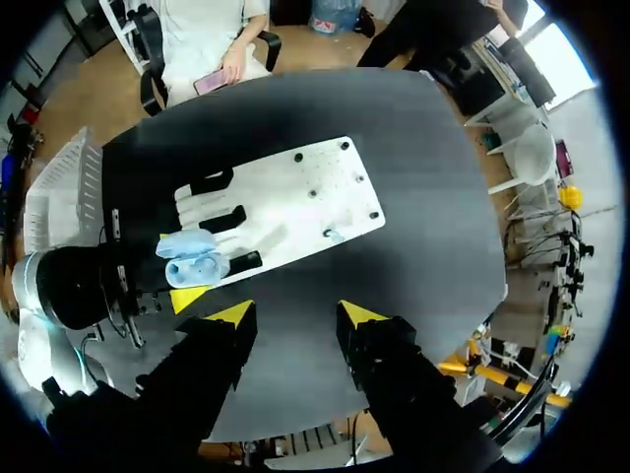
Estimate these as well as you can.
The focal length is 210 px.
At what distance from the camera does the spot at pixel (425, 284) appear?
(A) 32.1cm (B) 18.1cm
A
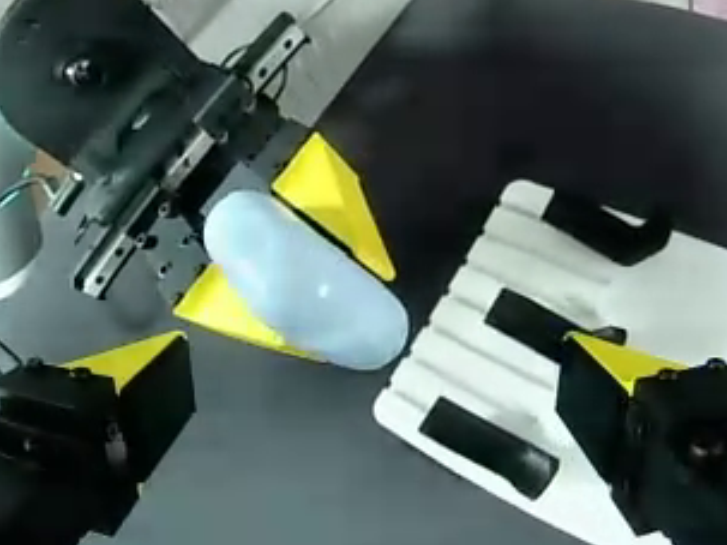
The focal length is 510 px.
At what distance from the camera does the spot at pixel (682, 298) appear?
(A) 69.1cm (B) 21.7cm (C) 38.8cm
B
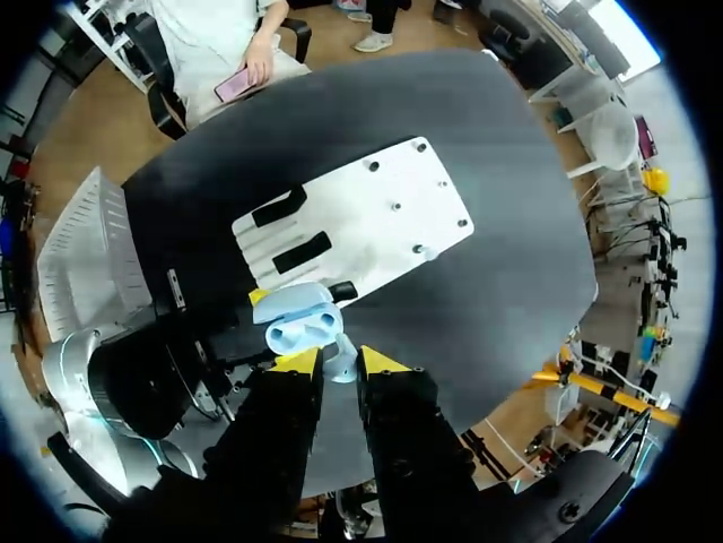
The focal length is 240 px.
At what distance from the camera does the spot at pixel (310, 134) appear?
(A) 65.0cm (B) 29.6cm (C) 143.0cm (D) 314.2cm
B
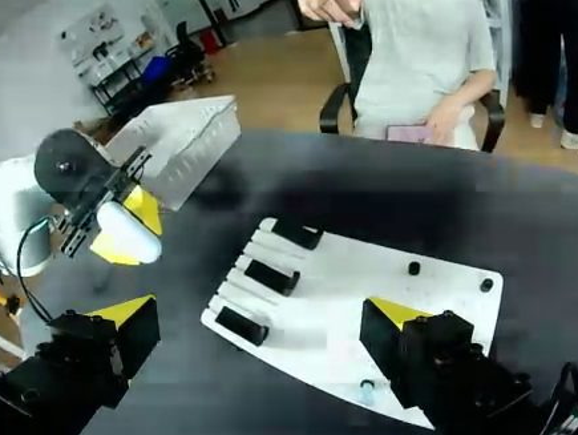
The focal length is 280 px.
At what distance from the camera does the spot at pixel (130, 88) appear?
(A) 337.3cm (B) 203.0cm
A
